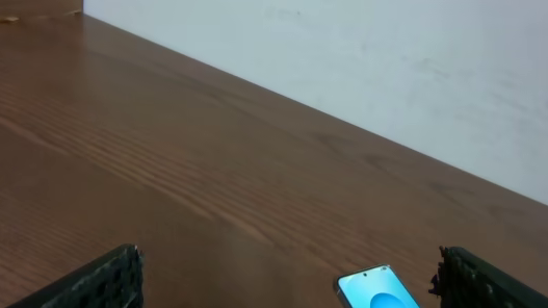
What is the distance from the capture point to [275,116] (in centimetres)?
54.6

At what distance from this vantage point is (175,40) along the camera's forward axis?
63.3 cm

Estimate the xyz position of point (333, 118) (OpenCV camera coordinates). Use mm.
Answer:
(108, -65, 609)

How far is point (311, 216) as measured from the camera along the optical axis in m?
0.372

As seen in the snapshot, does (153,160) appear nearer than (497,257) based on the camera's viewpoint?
Yes

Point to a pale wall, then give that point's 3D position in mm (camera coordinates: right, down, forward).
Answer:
[391,62], at (196, -152, 551)

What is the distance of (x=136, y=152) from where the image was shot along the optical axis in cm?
37.4

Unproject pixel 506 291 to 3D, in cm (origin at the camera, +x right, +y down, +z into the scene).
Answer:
(4.7, 2.8, 6.6)

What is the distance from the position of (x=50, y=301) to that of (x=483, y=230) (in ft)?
1.689

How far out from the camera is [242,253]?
0.305 meters

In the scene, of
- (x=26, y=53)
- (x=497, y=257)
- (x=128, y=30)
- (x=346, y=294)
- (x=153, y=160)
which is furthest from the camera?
(x=128, y=30)

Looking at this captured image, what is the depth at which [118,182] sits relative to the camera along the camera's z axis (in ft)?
1.080

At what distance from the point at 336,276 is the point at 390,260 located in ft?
0.246

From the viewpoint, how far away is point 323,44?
0.566 metres

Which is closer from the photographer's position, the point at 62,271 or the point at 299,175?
the point at 62,271

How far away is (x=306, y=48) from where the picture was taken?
577 millimetres

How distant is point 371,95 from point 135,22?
0.458 m

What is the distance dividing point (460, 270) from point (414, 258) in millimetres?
316
